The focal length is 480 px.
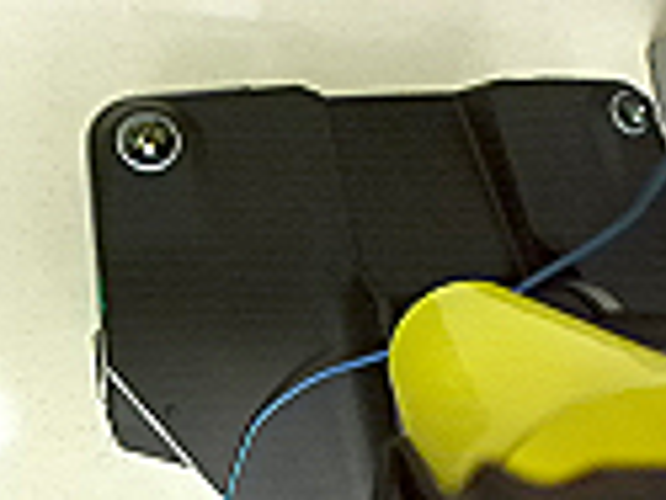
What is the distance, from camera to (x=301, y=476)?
0.384 metres

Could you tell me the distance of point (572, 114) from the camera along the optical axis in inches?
21.90

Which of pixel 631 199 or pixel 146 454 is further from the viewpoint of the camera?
pixel 631 199

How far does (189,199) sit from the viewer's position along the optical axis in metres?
0.427

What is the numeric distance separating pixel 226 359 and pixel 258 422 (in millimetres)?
58

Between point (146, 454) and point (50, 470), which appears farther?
point (50, 470)

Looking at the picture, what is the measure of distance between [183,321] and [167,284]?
0.035m

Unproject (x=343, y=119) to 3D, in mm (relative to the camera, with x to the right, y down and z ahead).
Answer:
(11, -140, 518)

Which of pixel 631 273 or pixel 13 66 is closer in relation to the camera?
pixel 631 273

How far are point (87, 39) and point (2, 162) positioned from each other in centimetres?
22.0

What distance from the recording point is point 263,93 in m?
0.465

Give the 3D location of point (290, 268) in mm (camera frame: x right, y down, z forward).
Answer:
(-38, 16, 426)

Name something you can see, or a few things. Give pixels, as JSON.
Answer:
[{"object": "yellow bowl", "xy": [551, 385]}]

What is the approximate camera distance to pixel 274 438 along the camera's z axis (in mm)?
389

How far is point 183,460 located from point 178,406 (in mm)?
40

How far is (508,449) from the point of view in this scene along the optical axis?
195mm

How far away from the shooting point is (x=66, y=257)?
0.668m

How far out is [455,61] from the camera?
87.0cm
